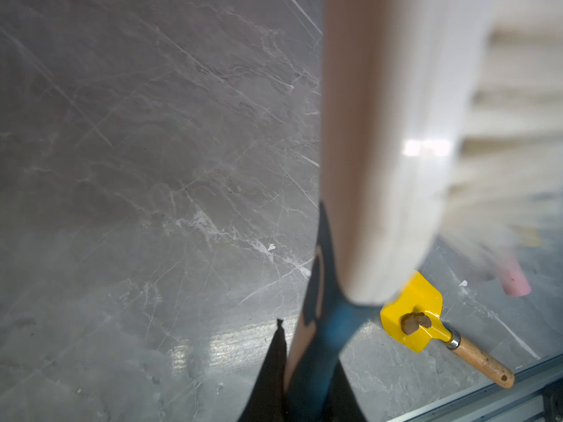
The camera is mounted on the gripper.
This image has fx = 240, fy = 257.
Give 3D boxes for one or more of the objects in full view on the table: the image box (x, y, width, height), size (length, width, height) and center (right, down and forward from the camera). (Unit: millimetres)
- yellow shovel: [380, 272, 134, 116], [176, 66, 31], [188, 137, 255] mm

